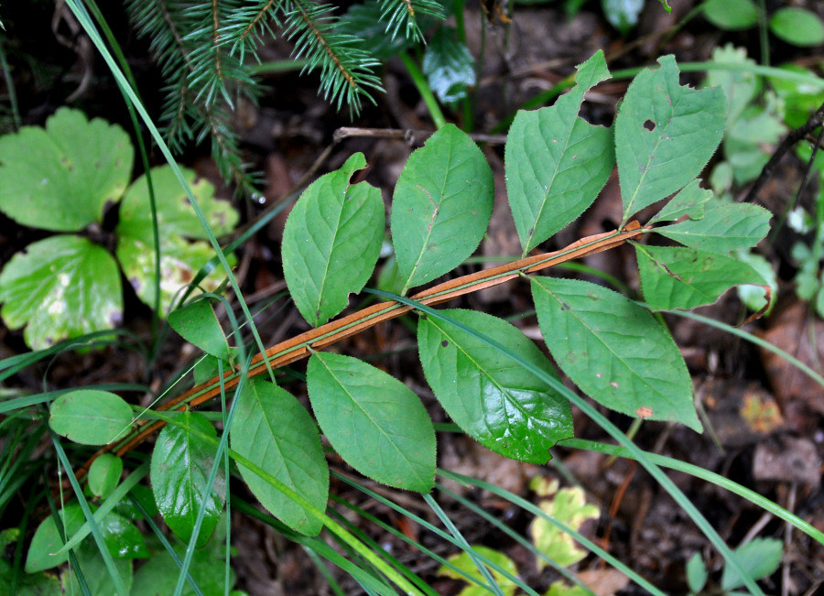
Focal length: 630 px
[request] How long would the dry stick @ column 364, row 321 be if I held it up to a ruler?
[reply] Roughly 18.8 cm.
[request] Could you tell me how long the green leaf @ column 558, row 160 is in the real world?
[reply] Roughly 6.3 cm.
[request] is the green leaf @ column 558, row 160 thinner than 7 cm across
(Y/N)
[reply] Y.
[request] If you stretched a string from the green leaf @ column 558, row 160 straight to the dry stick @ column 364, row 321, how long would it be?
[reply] Roughly 7.5 cm.
